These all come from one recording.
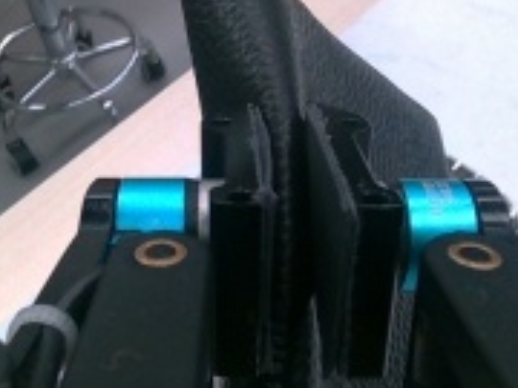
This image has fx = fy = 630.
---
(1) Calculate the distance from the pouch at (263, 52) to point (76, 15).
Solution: 1.357 m
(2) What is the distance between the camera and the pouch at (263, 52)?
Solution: 0.107 m
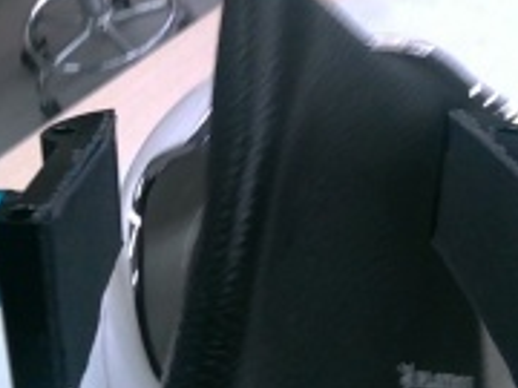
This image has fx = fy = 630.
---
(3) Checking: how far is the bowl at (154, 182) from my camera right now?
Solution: 0.153 m
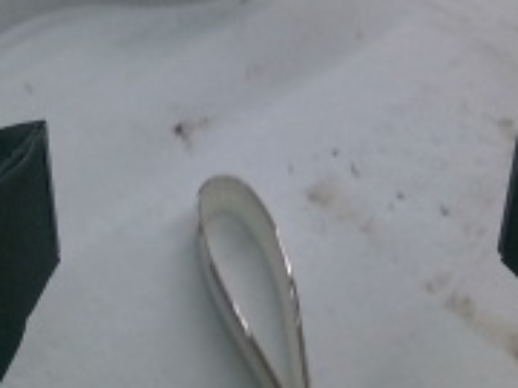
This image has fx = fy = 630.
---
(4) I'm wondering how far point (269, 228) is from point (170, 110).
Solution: 0.058 m
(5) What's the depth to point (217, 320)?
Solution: 0.171 m
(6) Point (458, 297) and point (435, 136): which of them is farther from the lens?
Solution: point (435, 136)
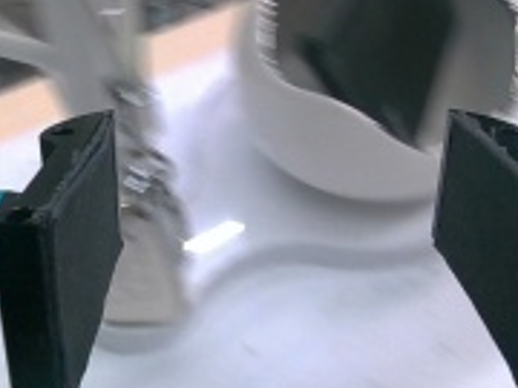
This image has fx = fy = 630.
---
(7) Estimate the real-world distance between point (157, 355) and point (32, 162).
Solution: 0.145 m
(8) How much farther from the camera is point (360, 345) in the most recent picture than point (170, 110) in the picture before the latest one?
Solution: 0.057 m
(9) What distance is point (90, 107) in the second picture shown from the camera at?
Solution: 0.355 m
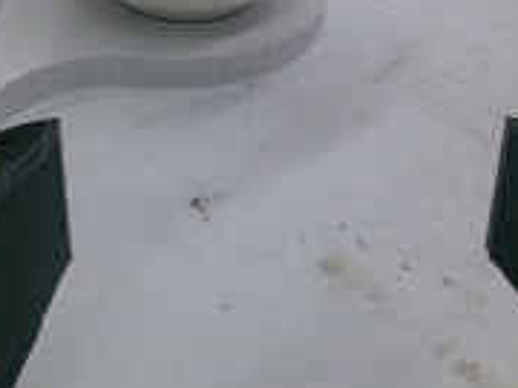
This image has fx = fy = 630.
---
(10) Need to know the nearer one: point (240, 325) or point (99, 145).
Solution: point (240, 325)
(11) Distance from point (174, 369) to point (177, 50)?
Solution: 0.143 m
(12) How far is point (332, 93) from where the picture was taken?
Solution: 0.282 m
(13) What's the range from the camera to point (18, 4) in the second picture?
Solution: 1.485 m
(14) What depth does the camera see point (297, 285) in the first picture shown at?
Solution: 0.099 m
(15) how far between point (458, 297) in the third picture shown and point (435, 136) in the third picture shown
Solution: 0.062 m
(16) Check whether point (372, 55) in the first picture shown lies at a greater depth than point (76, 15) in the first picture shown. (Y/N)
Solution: N
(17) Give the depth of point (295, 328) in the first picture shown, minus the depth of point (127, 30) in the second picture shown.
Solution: -1.146 m
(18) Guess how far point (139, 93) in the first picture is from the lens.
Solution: 1.306 m
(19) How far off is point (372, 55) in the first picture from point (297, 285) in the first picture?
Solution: 0.332 m
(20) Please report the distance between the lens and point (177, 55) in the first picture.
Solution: 1.386 m
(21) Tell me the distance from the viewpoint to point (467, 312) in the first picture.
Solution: 0.065 m
